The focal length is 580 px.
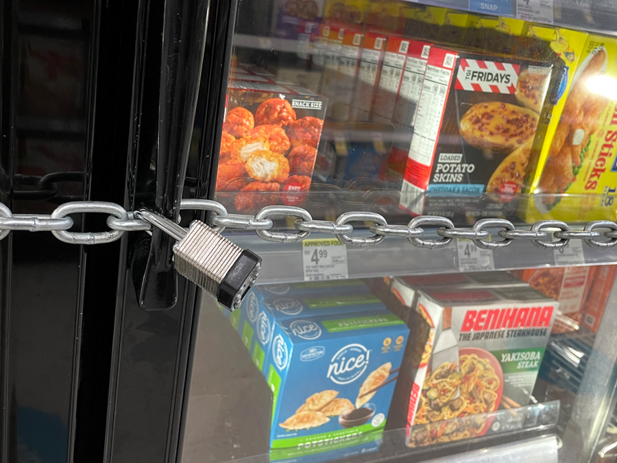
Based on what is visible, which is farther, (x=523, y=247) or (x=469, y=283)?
(x=469, y=283)

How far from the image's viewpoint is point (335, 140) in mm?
1136

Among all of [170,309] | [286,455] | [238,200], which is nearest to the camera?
[170,309]

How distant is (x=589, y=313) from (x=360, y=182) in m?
0.80

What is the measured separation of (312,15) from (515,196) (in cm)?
59

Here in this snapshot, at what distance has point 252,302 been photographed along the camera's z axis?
1.21 m

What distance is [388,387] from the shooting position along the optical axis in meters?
1.32

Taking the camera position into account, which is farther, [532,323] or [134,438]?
[532,323]

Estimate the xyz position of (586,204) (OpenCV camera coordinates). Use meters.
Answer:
(0.62, -0.06, 1.33)

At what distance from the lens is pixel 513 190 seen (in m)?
1.27

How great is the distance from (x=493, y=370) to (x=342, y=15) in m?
0.93

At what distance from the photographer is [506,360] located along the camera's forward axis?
1465 mm

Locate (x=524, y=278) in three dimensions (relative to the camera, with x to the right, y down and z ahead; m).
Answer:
(0.56, 0.12, 1.53)

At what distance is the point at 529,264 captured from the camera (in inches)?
45.4

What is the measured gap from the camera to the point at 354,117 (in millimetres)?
1158

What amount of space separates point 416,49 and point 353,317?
0.55 m

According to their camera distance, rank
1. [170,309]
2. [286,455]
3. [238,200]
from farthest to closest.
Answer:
[286,455] → [238,200] → [170,309]

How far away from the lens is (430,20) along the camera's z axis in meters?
1.14

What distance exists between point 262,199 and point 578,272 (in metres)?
0.95

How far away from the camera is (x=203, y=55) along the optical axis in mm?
619

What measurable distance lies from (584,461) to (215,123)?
1420 mm

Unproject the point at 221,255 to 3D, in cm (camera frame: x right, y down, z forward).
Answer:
(-8, 2, 55)

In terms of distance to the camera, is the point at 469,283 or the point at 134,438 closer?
the point at 134,438
